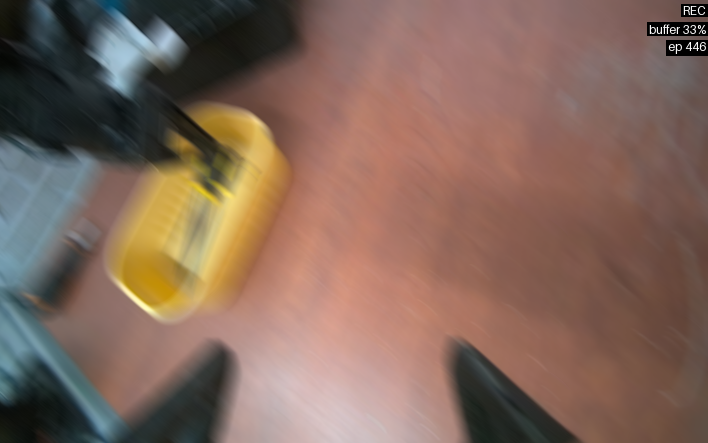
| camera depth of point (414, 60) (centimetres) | 33.3 |
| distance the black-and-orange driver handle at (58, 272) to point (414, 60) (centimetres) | 65.3 |
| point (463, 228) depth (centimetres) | 25.2 |
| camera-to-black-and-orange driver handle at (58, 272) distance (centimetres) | 42.2 |
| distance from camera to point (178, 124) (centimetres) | 27.4 |
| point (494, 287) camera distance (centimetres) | 22.9 |
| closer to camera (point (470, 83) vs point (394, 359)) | point (394, 359) |
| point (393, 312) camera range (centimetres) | 25.1 |
